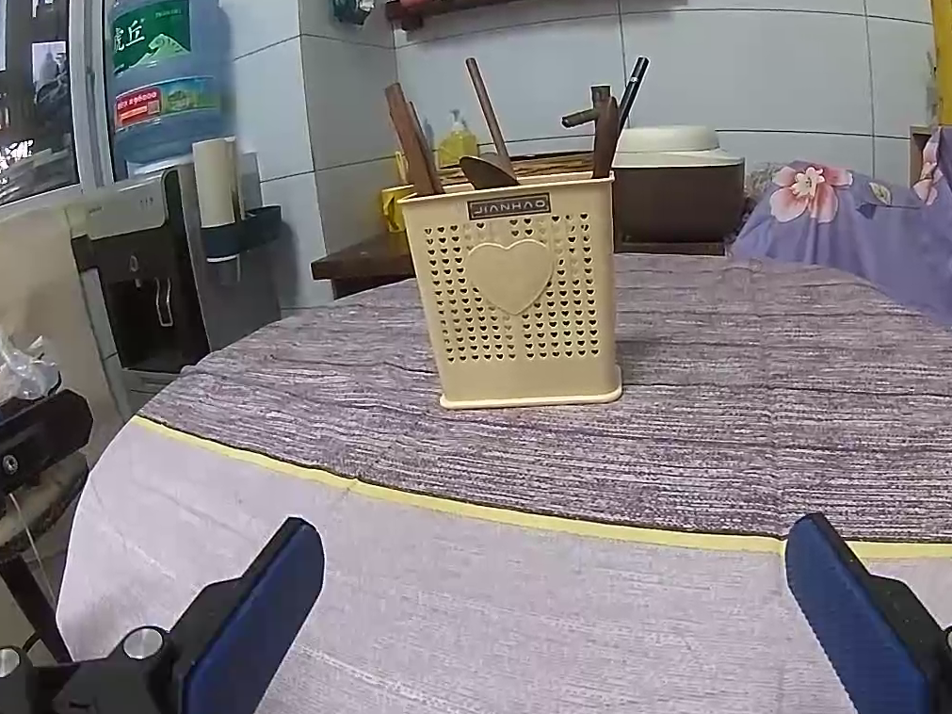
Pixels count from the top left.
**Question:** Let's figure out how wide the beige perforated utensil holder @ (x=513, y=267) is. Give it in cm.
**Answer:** approx. 13.0 centimetres

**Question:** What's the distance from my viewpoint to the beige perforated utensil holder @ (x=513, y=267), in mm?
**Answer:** approx. 372 millimetres

